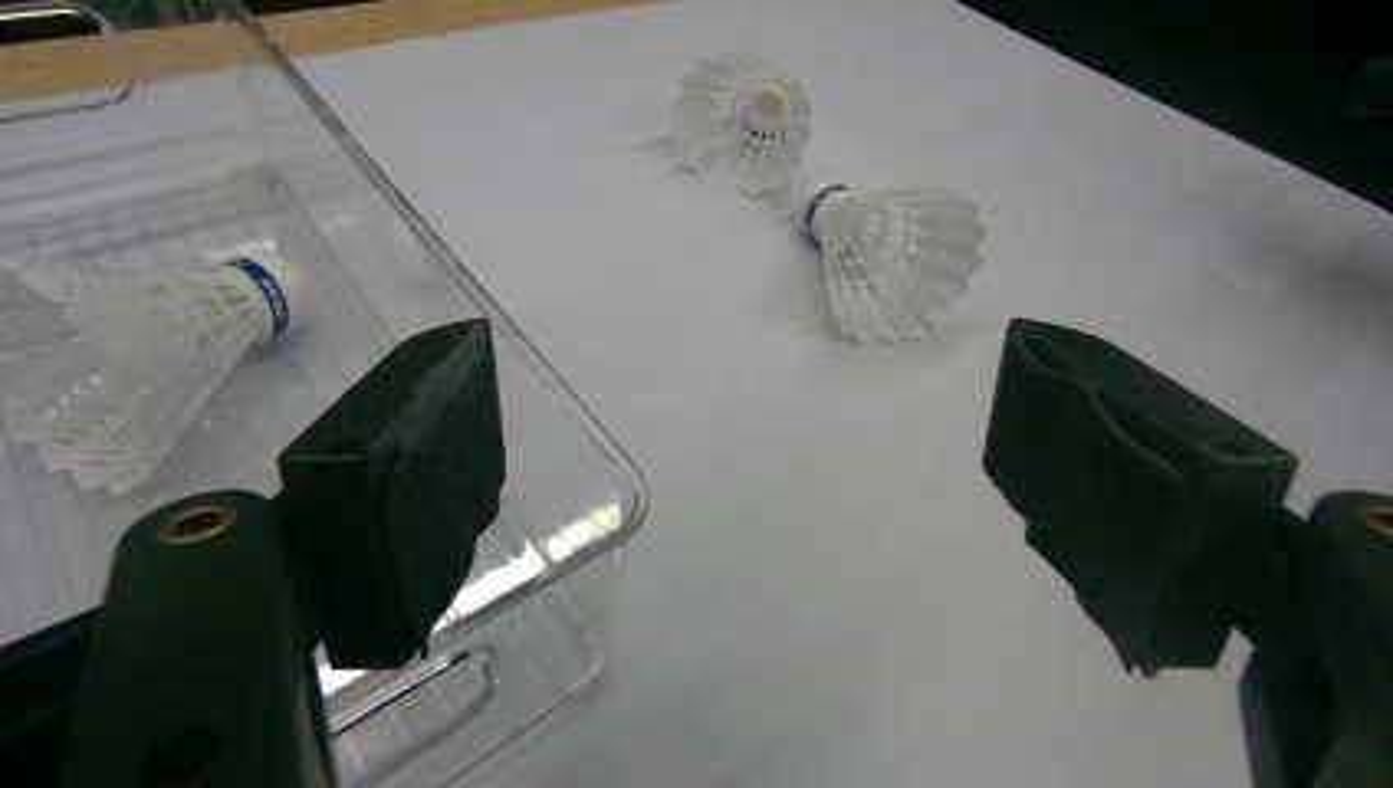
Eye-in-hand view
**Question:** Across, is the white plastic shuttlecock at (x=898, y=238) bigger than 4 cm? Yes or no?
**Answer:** yes

